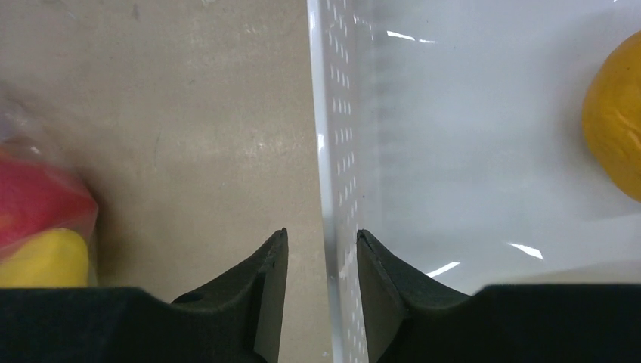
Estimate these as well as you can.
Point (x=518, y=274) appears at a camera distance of 0.215 m.
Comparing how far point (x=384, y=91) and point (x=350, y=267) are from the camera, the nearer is point (x=350, y=267).
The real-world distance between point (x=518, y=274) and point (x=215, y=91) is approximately 0.242 m.
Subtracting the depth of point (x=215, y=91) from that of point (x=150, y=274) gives 0.039 m.
